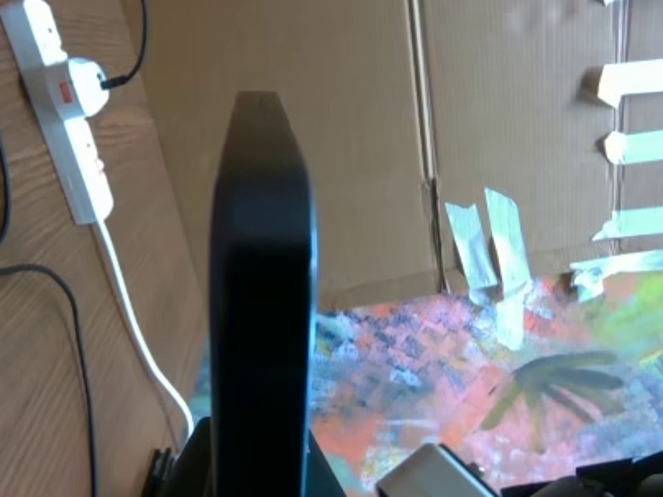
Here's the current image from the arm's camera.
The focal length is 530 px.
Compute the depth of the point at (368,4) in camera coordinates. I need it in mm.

827

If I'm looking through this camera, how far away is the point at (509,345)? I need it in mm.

1066

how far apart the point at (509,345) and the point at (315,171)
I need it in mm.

508

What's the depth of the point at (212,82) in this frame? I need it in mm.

847

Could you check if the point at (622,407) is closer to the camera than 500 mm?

No.

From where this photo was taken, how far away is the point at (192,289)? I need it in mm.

907

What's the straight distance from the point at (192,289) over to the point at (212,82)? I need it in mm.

348

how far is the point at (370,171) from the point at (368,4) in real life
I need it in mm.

258

